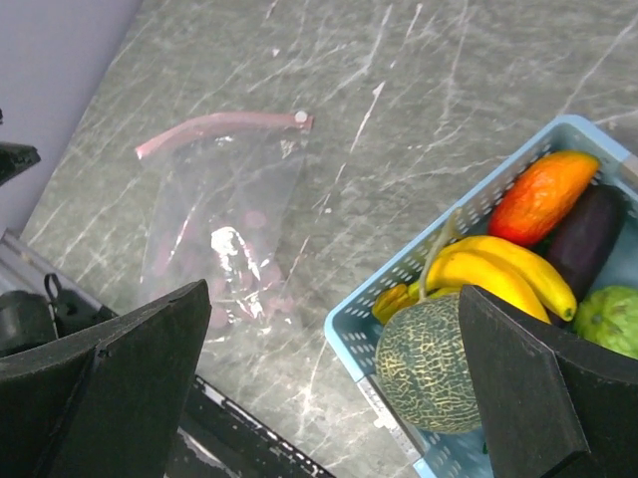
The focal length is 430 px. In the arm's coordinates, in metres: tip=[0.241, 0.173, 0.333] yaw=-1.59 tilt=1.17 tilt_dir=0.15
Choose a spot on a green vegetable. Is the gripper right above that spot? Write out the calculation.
Green vegetable: pixel (623, 321)
Where the gripper would land: (442, 326)
Gap right in the image ≈ 0.130 m
Gap up in the image ≈ 0.003 m
Image right, in the arm's axes = (cos(yaw), sin(yaw)) = (cos(-1.59), sin(-1.59)) = (-0.019, -1.000)
Image up, in the arm's axes = (-sin(yaw), cos(yaw)) = (1.000, -0.019)
Move = gap right × image right + gap up × image up = 0.130 × (-0.019, -1.000) + 0.003 × (1.000, -0.019) = (0.001, -0.130) m
New position = tip + move = (0.241, 0.173) + (0.001, -0.130) = (0.242, 0.043) m
Distance to move = √(0.001² + (-0.130)²) = 0.130 m
Lined up (within 0.02 m)? 0.130 ≥ 0.02, so no
